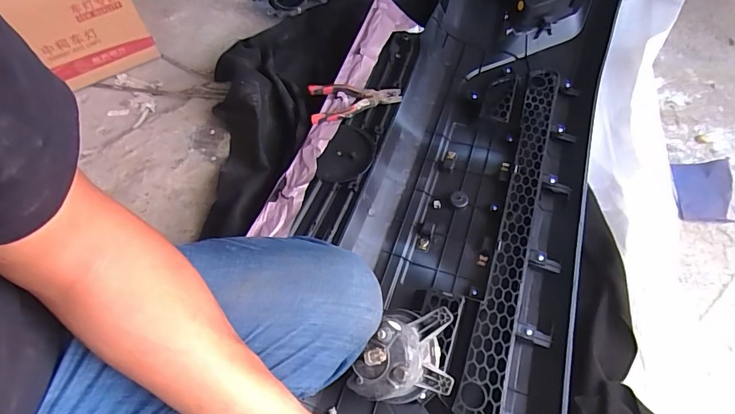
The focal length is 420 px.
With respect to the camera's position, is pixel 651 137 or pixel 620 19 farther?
pixel 620 19

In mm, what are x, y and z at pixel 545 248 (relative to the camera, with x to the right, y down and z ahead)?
(325, 76, 772)

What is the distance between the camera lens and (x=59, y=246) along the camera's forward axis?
0.297m

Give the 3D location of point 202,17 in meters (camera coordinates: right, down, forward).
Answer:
(-0.503, -0.580, 1.294)

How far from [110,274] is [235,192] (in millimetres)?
491

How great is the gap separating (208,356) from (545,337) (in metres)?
0.541

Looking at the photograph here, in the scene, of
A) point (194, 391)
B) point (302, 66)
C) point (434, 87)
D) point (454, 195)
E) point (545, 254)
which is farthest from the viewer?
point (302, 66)

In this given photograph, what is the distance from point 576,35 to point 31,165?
1.130 m

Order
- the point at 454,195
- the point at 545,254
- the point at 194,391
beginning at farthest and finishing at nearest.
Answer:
the point at 454,195
the point at 545,254
the point at 194,391

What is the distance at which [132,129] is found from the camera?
1.000m

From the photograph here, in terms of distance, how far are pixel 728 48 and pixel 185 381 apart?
4.633 feet

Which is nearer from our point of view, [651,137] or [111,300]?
[111,300]

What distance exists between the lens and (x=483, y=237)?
2.574 feet

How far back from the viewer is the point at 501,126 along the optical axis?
2.997ft

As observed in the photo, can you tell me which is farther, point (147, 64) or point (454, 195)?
point (147, 64)

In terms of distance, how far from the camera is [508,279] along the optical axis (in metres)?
0.727

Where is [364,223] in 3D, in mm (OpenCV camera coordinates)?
(-5, 31, 789)

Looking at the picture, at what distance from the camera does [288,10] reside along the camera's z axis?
1.183 metres

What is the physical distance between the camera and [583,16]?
1019mm

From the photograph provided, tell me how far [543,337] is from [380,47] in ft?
2.291

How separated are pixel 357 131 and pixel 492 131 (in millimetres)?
292

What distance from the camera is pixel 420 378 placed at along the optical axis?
58.7cm

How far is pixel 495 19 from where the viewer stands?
1.046 metres
